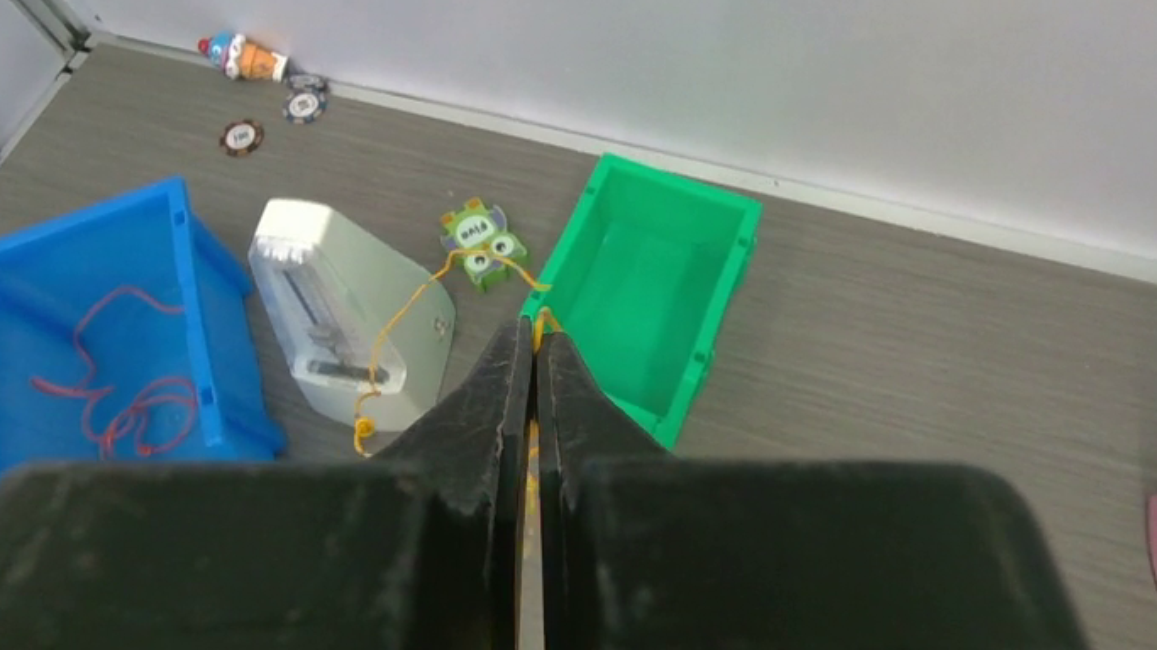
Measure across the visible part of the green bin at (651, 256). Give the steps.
Real size ≈ 12.1 cm
Edge pixels: (554, 249), (719, 328)
Size in pixels = √((719 - 554)² + (328 - 249)²) = 183 px
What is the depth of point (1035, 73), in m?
0.46
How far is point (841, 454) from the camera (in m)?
0.50
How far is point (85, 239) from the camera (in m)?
0.52
